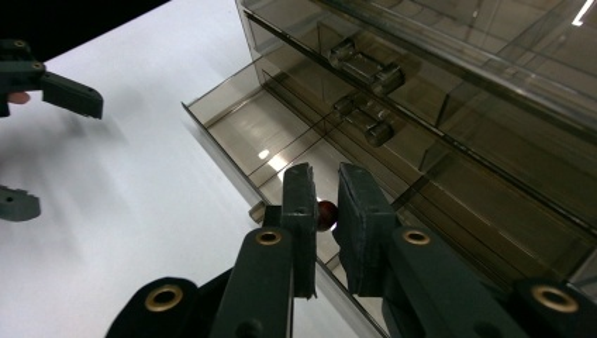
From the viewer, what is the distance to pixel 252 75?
0.237 metres

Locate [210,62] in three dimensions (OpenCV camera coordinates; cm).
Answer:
(-8.4, -10.2, 29.4)

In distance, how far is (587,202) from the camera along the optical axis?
0.093 metres

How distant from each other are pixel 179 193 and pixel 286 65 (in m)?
0.115

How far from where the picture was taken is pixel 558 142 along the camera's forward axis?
3.51 inches

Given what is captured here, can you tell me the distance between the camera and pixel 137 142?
0.248m

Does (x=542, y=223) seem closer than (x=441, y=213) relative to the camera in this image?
Yes

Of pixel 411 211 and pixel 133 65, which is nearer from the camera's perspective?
pixel 411 211

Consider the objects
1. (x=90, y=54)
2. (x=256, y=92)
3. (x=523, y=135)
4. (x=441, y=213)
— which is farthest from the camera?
(x=90, y=54)

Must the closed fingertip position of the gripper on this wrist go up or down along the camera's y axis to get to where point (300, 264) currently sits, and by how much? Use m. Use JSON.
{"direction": "down", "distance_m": 0.017}

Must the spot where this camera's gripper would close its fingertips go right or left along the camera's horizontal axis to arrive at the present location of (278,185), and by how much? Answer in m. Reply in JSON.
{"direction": "left", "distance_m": 0.022}

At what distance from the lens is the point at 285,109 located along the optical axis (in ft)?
0.793

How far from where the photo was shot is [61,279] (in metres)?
0.191

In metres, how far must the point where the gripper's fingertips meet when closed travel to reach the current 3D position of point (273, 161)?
0.105

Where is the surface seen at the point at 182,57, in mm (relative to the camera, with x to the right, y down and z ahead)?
(-116, -112, 305)

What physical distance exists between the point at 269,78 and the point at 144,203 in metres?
0.130

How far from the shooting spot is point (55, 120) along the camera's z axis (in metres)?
0.279

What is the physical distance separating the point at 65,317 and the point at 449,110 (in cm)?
23.0

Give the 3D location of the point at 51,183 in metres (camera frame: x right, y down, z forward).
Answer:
(-0.192, 0.012, 0.236)

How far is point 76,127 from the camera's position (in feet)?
0.882

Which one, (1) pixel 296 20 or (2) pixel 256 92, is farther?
(2) pixel 256 92

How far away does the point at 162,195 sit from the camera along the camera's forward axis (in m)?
0.216

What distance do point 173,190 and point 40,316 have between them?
0.103 metres

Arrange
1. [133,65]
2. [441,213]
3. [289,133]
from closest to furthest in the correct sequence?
[441,213] < [289,133] < [133,65]

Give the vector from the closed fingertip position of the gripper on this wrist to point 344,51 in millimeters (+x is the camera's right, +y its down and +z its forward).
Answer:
(11, -58, 22)

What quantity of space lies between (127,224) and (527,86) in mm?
226

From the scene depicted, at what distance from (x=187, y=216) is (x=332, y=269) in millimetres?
102
